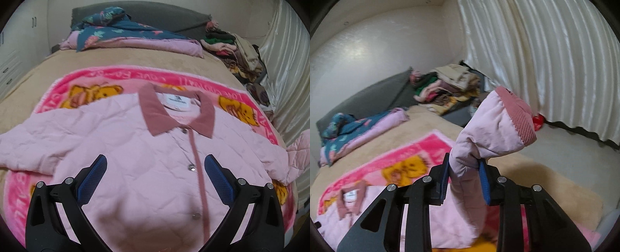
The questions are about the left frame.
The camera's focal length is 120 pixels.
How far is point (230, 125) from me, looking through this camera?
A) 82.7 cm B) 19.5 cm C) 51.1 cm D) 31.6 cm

D

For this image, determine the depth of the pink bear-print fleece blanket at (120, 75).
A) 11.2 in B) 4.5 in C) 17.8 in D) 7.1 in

C

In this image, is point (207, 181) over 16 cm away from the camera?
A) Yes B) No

A

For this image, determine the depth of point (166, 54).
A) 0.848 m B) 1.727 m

A

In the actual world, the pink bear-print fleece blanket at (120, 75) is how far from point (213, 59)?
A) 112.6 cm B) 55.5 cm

A

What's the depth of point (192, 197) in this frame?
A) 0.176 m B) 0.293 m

A

